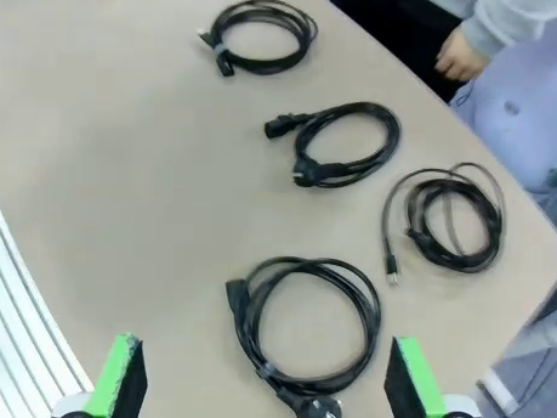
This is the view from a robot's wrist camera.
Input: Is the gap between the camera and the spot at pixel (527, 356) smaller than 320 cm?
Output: yes
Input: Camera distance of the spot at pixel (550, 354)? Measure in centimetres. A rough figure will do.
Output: 137 cm
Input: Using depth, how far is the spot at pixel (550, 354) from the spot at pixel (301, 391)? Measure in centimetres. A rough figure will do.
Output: 143 cm
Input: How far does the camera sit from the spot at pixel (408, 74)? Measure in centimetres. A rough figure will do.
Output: 64 cm
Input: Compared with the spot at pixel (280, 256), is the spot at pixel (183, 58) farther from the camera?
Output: yes
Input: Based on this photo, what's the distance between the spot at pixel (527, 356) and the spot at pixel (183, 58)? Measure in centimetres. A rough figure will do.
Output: 148 cm
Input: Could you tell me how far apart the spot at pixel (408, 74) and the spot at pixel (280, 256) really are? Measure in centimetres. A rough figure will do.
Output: 36 cm
